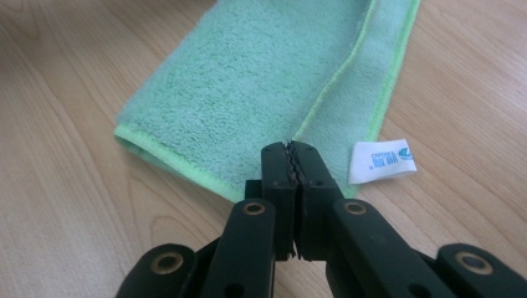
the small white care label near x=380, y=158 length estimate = 1.3 inches
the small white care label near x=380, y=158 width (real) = 0.8 inches
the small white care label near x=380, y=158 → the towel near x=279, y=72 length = 3.1 inches
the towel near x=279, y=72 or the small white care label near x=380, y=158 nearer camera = the small white care label
